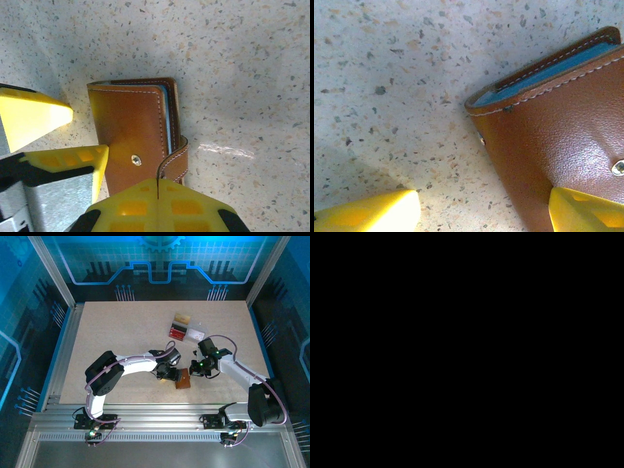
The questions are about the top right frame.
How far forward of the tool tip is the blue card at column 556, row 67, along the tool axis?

~1.7 cm

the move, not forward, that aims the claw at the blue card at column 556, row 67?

3.1 cm right, then 5.6 cm up

